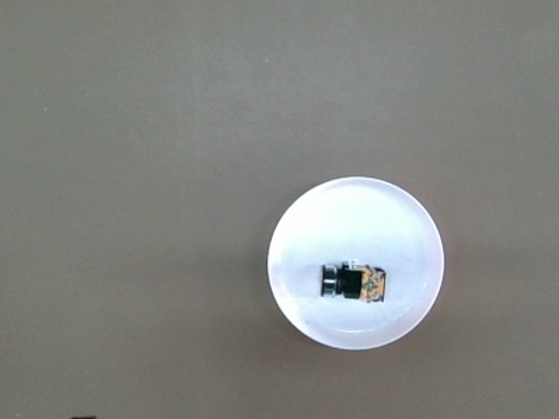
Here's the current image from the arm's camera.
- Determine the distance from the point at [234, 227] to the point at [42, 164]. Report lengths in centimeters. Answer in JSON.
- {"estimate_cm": 21.8}
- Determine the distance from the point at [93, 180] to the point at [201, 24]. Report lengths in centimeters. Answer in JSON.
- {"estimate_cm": 20.1}
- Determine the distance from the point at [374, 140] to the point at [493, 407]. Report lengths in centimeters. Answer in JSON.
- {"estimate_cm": 32.8}
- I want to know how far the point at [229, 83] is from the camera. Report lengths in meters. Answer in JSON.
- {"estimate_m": 0.579}
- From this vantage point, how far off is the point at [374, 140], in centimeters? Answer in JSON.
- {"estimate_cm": 57.6}
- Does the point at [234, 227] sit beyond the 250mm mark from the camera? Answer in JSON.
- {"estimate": true}
